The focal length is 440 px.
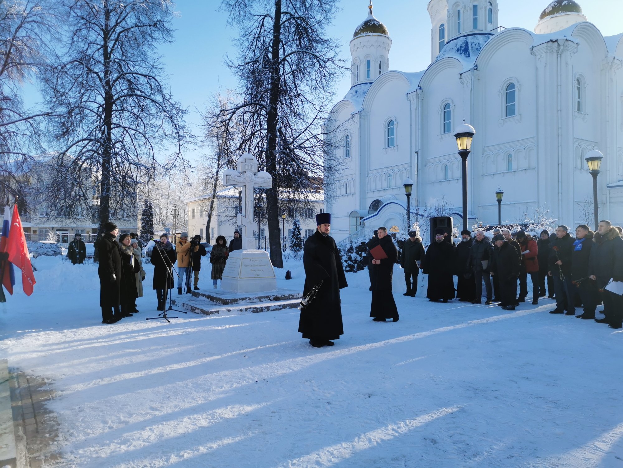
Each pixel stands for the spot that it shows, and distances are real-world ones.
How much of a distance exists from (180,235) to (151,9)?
1011 cm

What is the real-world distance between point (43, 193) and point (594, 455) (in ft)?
56.3

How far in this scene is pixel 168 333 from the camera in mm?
6898

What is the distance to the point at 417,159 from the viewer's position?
95.5 feet

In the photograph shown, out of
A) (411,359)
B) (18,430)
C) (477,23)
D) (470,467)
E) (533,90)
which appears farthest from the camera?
(477,23)

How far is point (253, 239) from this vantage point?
10695mm

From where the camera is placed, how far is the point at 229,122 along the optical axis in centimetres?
1667

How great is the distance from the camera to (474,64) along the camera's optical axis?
25984mm

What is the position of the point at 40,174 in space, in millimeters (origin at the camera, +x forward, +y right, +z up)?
(16453, -10222, 2225)

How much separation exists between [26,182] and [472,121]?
23.1 metres

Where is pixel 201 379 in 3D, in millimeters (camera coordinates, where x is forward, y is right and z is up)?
(4574, -1157, -1526)

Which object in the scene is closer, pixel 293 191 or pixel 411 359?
pixel 411 359

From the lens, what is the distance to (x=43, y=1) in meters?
16.1

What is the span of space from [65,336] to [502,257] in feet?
27.1

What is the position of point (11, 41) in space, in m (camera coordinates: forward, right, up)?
(15.71, -10.79, 6.90)

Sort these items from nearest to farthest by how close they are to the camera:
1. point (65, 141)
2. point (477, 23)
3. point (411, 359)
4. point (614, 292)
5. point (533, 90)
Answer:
1. point (411, 359)
2. point (614, 292)
3. point (65, 141)
4. point (533, 90)
5. point (477, 23)

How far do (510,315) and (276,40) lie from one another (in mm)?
13152

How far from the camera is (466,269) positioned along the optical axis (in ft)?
32.7

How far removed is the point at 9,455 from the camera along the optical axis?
2.48m

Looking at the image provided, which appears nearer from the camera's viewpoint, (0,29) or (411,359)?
(411,359)

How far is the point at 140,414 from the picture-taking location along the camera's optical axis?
371 centimetres

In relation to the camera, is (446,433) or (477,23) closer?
(446,433)

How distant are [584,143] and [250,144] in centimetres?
1891
